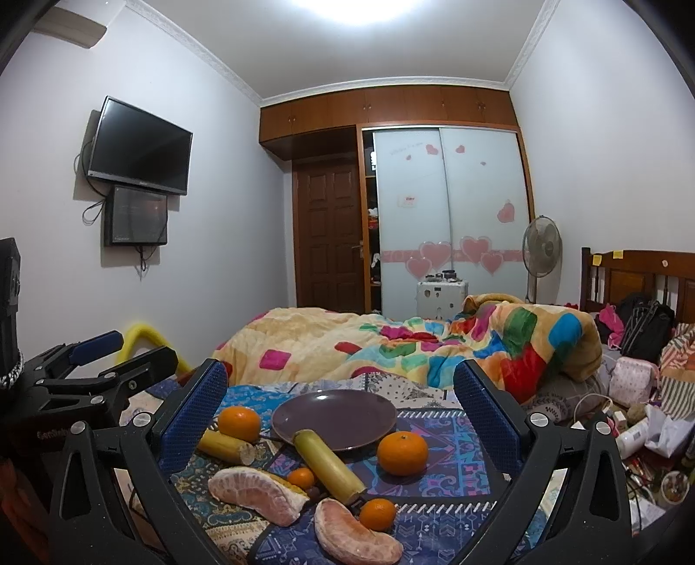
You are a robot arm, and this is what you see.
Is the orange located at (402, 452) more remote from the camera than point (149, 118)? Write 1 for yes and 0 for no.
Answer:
0
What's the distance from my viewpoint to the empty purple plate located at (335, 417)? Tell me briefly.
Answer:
The camera is separated from the empty purple plate located at (335, 417) by 0.41 meters.
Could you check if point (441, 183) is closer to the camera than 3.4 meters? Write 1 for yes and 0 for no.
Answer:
1
